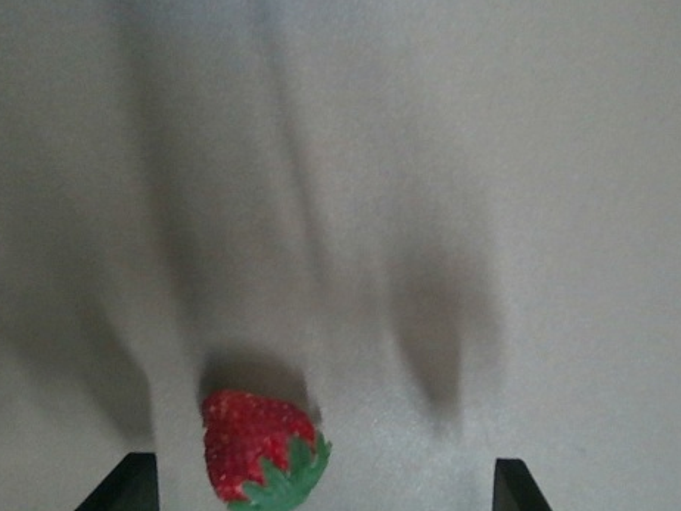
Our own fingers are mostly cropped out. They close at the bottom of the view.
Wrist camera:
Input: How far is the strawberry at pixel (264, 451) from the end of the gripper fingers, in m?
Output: 0.035
